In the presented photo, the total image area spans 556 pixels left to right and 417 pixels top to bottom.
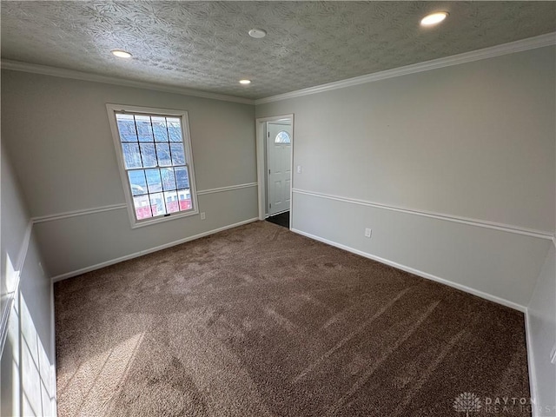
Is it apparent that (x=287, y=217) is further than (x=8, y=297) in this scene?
Yes

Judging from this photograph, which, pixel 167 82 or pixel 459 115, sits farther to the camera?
pixel 167 82

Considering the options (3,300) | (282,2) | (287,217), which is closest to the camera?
(3,300)

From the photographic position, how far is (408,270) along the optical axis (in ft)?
9.14

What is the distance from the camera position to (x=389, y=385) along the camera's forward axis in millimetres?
1494

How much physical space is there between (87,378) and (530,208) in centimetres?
374

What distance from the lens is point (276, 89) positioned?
11.0ft

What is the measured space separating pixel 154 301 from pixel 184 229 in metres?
1.54

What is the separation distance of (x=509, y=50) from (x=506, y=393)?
8.40 feet

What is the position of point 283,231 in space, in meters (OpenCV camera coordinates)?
(0.11, 0.43, 4.18)

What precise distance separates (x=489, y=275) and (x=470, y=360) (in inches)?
40.0

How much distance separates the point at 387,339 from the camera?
1840mm

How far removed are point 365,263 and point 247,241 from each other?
1.87 metres

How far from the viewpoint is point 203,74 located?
2.58 meters

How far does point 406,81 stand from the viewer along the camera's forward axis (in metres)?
2.43

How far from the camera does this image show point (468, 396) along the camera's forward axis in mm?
1427

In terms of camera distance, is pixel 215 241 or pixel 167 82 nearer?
pixel 167 82

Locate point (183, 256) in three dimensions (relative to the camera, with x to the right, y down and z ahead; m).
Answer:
(-1.38, 0.70, 3.26)

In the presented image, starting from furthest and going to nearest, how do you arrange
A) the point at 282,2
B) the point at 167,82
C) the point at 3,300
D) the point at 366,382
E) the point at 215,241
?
the point at 215,241, the point at 167,82, the point at 366,382, the point at 282,2, the point at 3,300

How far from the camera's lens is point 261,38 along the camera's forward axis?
1.71 metres

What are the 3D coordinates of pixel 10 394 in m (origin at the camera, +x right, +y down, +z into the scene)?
(-1.00, 0.70, 0.84)

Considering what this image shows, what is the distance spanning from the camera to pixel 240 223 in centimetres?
452

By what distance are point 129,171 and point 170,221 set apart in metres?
0.94
